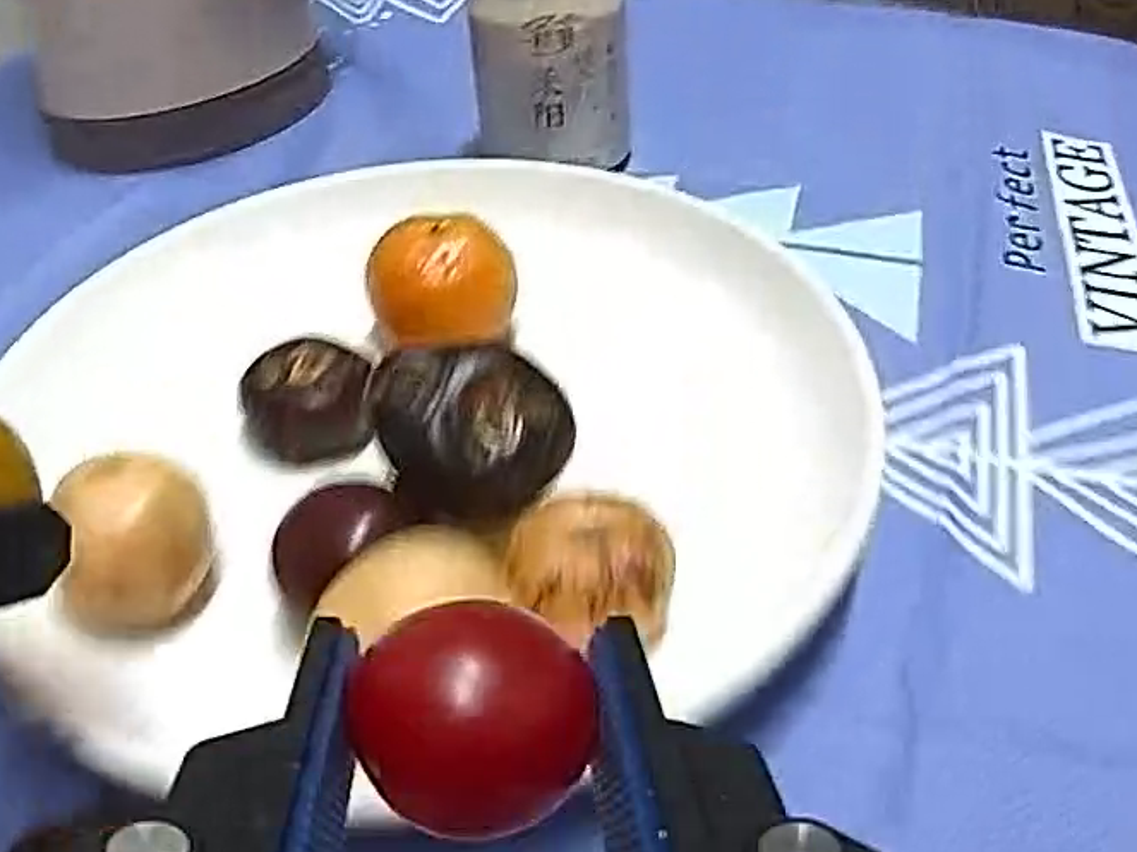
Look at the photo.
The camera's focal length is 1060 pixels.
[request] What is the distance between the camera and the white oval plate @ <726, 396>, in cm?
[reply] 30.1 centimeters
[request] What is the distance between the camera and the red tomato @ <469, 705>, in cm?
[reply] 10.3 centimeters
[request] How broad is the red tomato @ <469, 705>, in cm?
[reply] 2.6 centimeters
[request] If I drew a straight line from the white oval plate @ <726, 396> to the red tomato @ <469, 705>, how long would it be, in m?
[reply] 0.214 meters
